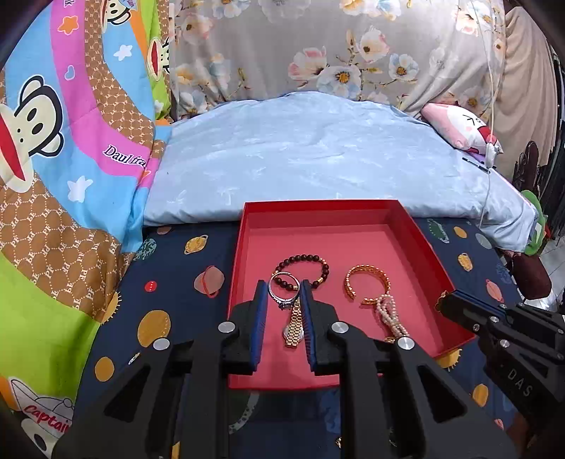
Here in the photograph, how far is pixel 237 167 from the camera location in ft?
1.354

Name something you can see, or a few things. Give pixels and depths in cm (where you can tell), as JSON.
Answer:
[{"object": "pale blue quilt", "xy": [317, 155], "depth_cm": 46.0}, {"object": "gold bangle", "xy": [367, 283]}, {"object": "pearl strand", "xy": [391, 316]}, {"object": "monkey-print blanket", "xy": [64, 141]}, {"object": "red tray", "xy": [427, 247], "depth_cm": 23.4}, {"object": "gold watch", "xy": [295, 326], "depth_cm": 20.8}]

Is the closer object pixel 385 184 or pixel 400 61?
pixel 385 184

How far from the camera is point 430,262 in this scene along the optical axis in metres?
0.226

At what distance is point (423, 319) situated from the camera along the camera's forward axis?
20.5 cm

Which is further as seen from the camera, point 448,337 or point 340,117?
point 340,117

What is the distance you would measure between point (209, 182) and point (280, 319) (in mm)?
269

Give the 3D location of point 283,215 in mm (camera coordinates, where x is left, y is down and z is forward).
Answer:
(-1, -20, 317)

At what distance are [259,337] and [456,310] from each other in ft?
0.430

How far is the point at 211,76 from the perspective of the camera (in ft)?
2.578

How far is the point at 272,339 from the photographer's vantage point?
0.203 meters

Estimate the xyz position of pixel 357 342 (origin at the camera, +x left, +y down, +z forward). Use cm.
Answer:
(-2.7, 4.1, 6.7)

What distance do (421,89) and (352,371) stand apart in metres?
1.227

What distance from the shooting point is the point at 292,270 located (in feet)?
0.890

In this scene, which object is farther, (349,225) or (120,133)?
(120,133)

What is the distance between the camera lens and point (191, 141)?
546mm

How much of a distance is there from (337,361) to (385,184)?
382 mm

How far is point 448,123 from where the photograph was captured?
679mm
